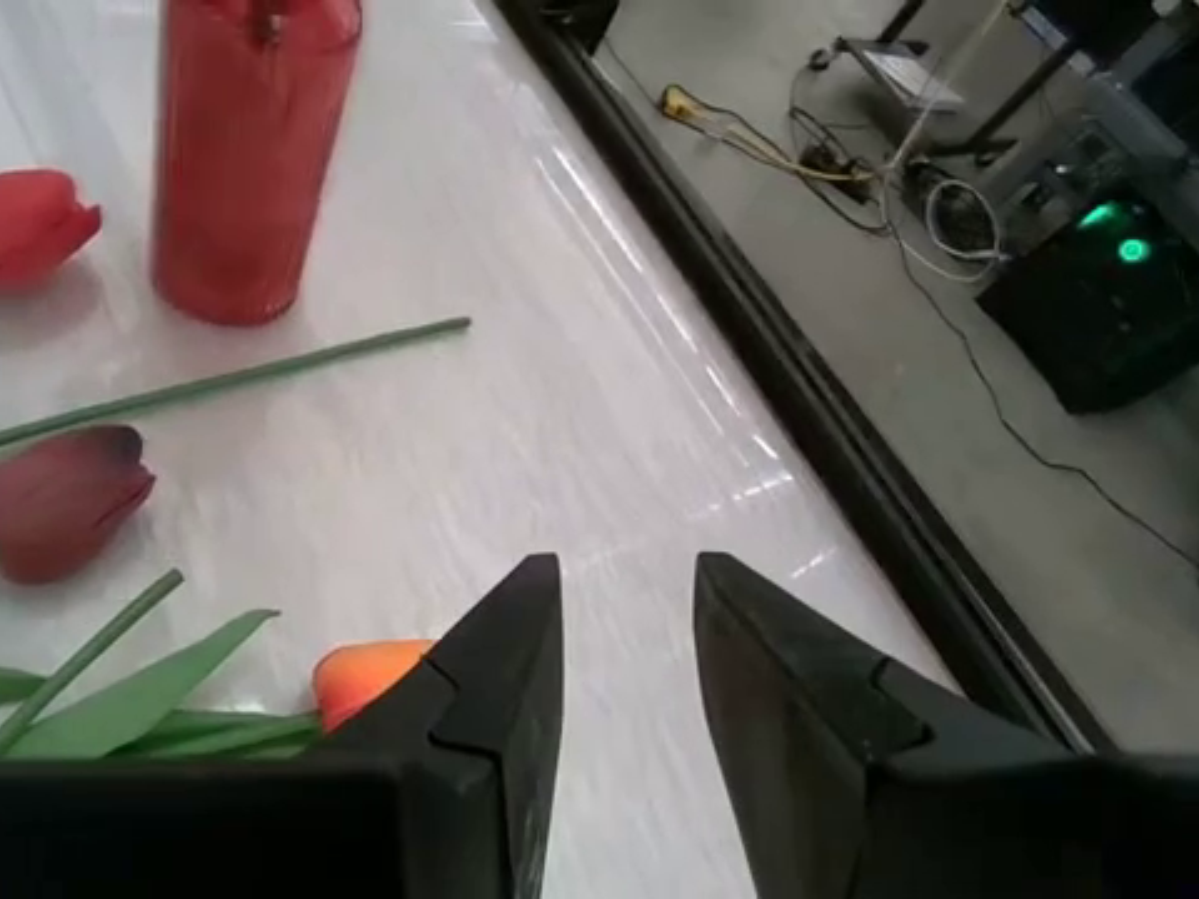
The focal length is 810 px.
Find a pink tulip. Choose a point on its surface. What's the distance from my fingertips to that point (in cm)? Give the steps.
Where the fingertips would meet: pixel (632, 592), depth ~ 10.9 cm
Pink tulip: pixel (56, 498), depth ~ 21.1 cm
Ahead = object depth - fingertip depth = 21.1 - 10.9 = 10.2 cm
Right of the fingertips ~ -14.2 cm
Down from the fingertips ~ -0.7 cm
Distance = sqrt(ahead**2 + right**2 + down**2) = sqrt(10.2**2 + (-14.2)**2 + (-0.7)**2) = 17.5 cm
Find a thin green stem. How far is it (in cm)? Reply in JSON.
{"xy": [138, 608], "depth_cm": 22.0}
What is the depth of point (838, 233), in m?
2.26
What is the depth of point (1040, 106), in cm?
257.5
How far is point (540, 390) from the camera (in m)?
0.34
